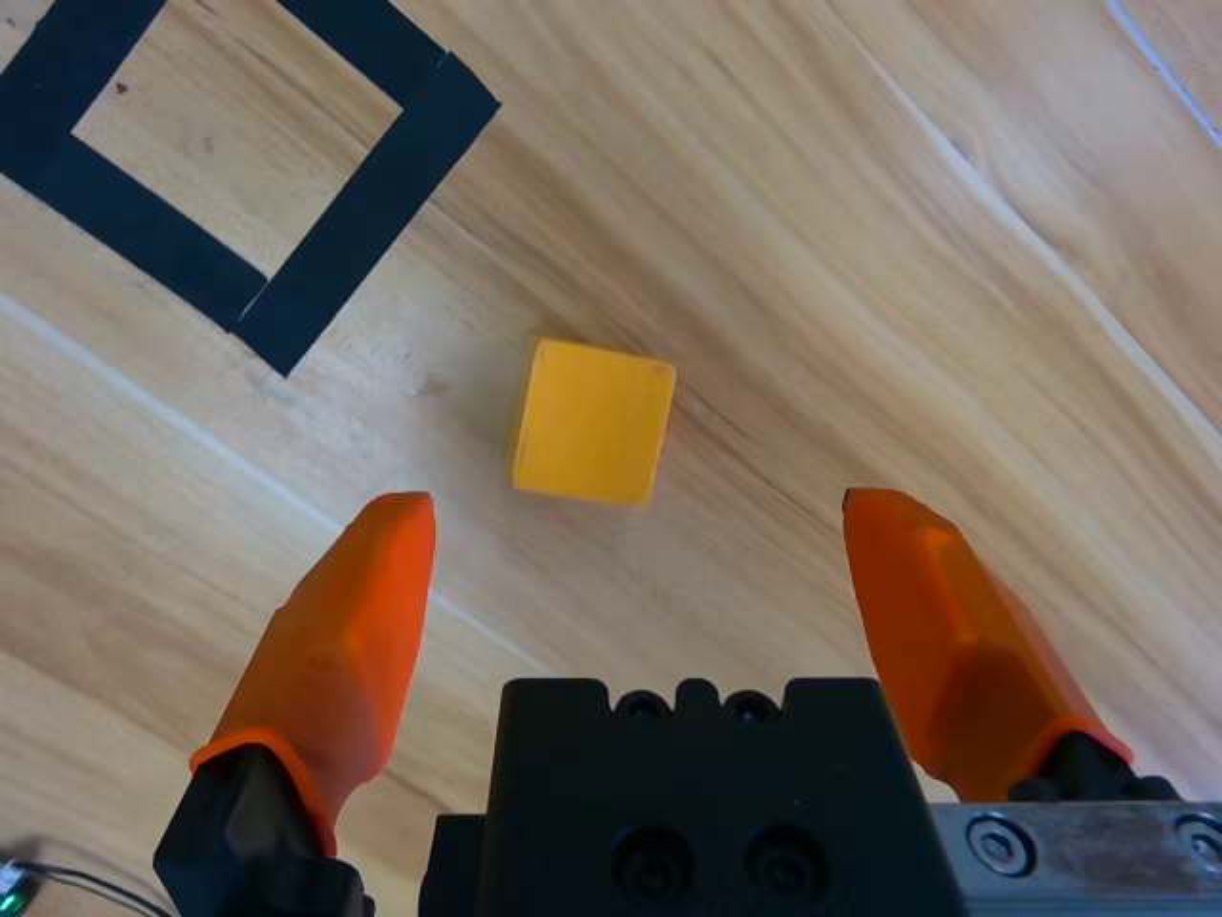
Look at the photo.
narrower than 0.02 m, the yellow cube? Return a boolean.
False
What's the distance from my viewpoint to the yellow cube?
Roughly 0.200 m.
